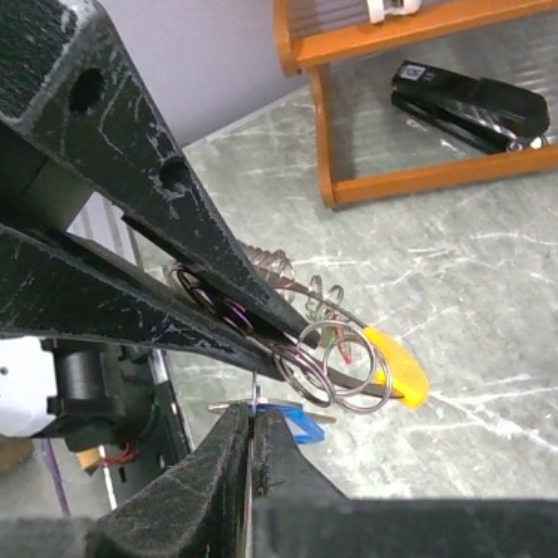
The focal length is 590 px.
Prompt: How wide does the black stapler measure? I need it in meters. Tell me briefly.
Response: Somewhere near 0.055m.

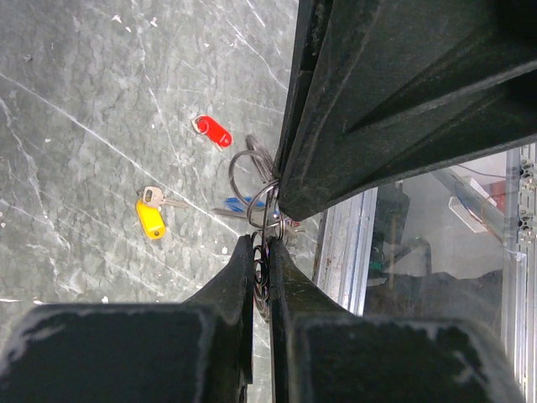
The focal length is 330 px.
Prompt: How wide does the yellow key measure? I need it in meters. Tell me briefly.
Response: Somewhere near 0.022m.

